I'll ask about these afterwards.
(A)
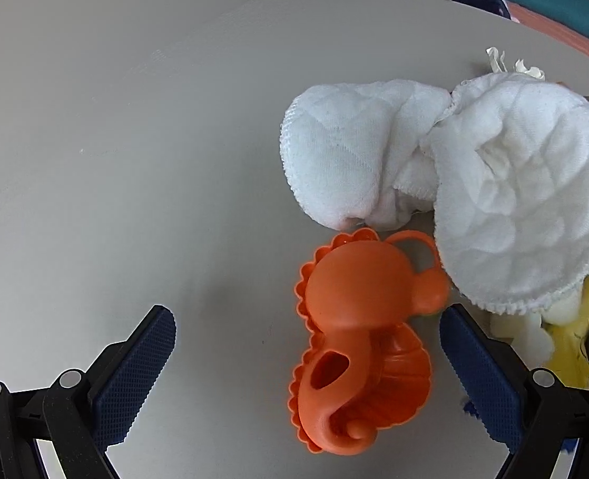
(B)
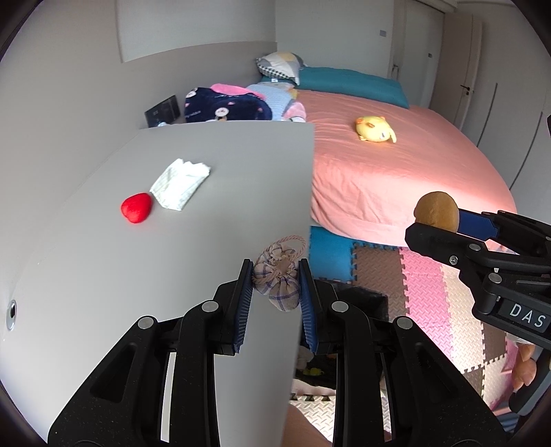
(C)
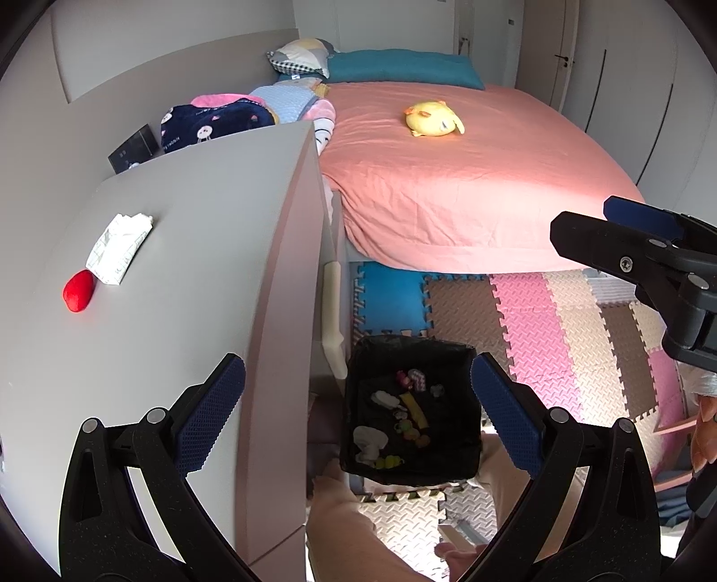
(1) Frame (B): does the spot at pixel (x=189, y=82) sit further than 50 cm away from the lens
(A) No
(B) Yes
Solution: (B)
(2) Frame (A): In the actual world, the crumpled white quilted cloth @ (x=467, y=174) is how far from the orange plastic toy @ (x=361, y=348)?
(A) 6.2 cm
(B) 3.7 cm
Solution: (A)
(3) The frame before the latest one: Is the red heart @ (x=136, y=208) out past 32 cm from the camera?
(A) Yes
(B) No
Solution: (B)
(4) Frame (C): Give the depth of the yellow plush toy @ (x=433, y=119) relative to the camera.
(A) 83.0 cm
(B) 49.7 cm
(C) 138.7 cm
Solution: (A)
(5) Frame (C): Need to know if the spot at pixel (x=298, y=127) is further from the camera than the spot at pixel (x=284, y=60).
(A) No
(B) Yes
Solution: (A)
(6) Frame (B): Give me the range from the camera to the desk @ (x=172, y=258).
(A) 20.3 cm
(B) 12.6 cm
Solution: (A)
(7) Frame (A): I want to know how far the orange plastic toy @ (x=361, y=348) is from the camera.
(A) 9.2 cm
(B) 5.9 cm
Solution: (A)
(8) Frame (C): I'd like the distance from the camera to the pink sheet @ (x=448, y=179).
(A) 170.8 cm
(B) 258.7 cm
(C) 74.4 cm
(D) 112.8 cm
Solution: (C)
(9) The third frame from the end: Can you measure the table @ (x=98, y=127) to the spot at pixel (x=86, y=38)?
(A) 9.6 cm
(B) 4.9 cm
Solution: (A)
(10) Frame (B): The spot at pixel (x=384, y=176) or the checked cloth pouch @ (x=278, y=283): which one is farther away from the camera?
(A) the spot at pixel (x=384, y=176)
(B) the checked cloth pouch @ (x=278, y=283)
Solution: (A)
